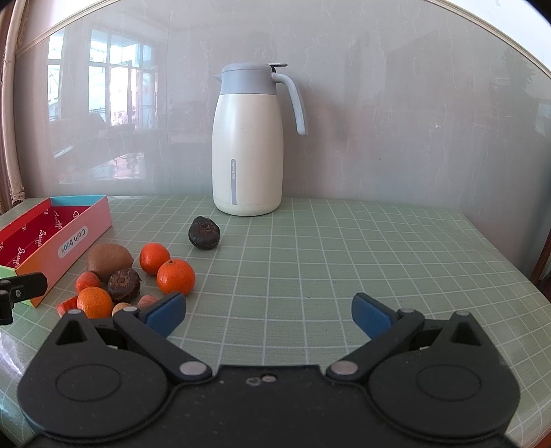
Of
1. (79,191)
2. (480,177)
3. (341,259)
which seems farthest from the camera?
(79,191)

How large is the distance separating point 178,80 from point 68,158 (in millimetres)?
406

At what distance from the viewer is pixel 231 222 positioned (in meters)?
0.436

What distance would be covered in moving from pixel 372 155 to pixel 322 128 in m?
0.126

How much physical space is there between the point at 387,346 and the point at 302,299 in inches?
8.29

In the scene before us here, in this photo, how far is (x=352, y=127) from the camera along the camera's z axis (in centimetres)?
49.2

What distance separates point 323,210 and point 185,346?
14.31 inches

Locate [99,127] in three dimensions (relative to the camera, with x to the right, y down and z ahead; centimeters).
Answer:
(-43.6, -27.4, 50.9)

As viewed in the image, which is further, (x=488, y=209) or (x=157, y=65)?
(x=488, y=209)

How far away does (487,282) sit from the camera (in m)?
0.279

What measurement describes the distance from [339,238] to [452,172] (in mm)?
396

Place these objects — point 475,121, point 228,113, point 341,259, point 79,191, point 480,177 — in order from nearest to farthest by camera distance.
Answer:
point 341,259, point 228,113, point 475,121, point 480,177, point 79,191

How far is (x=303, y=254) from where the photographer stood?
352mm

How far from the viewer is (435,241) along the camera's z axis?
39.0 cm

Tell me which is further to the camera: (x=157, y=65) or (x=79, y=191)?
(x=79, y=191)

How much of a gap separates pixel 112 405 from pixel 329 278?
0.287 m

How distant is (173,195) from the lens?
0.545 meters

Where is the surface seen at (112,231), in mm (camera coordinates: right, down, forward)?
(-276, -6, 390)

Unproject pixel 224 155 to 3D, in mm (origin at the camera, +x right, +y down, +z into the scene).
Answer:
(-77, -133, 412)

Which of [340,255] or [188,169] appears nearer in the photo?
[340,255]

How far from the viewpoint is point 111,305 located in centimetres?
21.7

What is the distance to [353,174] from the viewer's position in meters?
0.537

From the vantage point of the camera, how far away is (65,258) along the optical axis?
0.276 metres
